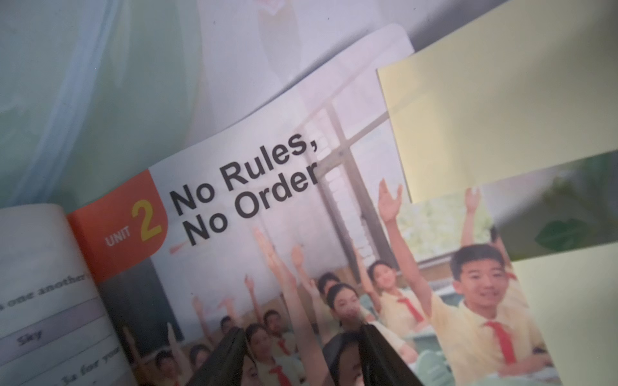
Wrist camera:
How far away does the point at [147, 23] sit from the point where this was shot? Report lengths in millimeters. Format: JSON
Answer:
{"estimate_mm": 105}
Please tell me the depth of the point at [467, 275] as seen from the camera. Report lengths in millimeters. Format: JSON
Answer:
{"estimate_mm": 90}
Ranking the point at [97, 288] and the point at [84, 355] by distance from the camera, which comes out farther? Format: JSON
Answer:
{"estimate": "point at [97, 288]"}
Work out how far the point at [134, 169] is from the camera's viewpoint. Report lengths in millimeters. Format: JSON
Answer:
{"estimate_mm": 106}
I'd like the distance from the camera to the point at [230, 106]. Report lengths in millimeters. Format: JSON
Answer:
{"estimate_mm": 103}
